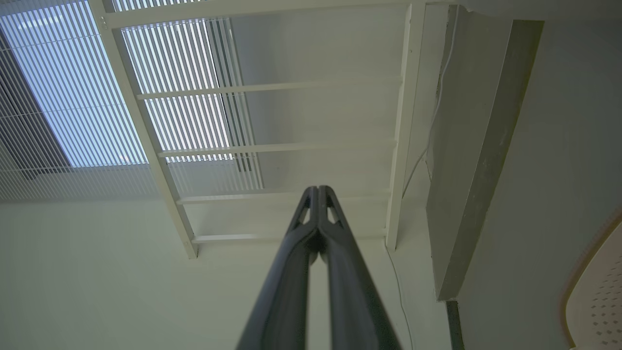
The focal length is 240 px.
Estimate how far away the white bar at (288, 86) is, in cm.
70.9
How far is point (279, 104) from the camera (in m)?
0.938
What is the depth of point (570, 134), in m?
0.433
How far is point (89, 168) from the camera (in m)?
1.112
